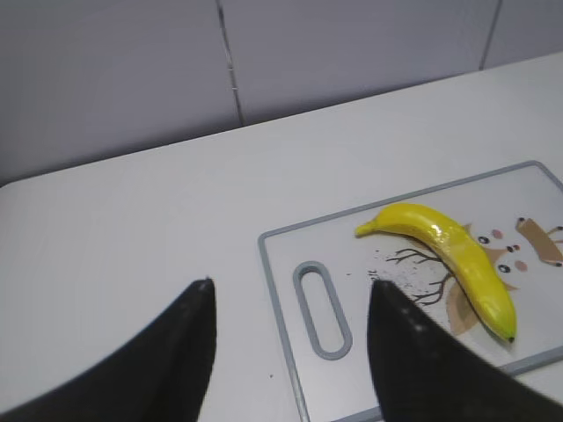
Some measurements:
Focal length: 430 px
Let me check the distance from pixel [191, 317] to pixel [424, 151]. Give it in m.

About 0.540 m

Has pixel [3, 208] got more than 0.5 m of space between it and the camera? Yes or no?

Yes

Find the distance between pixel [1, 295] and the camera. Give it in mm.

About 515 mm

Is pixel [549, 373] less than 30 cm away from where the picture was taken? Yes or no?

No

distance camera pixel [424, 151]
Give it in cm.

About 58.5 cm

